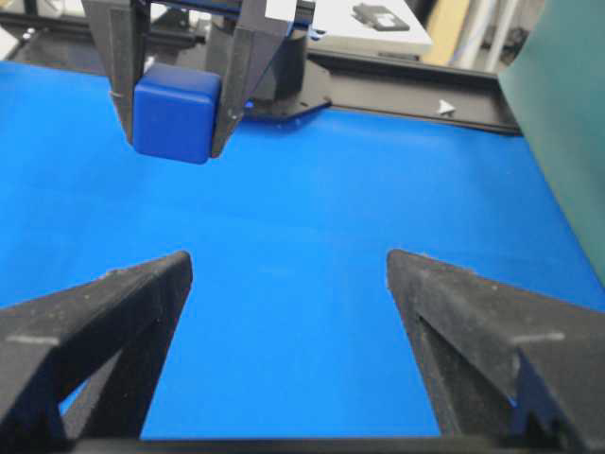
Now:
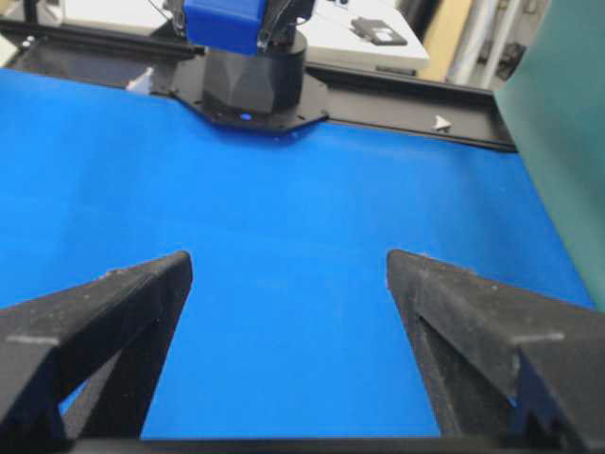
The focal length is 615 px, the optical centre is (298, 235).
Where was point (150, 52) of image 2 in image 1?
[151, 42]
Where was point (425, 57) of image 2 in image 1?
[428, 42]
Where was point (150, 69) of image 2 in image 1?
[151, 59]
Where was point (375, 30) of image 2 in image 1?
[377, 16]
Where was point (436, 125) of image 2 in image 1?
[440, 109]
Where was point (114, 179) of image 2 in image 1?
[117, 169]
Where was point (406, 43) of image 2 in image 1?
[408, 28]
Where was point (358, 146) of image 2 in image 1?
[362, 132]
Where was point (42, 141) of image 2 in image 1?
[43, 132]
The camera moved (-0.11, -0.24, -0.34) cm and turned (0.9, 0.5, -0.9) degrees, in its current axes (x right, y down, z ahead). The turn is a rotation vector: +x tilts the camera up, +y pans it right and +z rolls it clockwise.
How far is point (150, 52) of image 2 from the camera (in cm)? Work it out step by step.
In image 1: (151, 42)
Lens distortion: small
Without the rotation = (151, 42) rotated by (-0.9, -0.5, 0.9) degrees = (149, 50)
Disparity in y = 50 − 52 = -2 px, too small to triangulate
Depth by eye ≈ 85.5 cm
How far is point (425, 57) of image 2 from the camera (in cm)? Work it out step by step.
In image 1: (428, 42)
Lens distortion: small
Without the rotation = (428, 42) rotated by (-0.9, -0.5, 0.9) degrees = (425, 55)
Disparity in y = 55 − 57 = -2 px, too small to triangulate
Depth by eye ≈ 112.2 cm
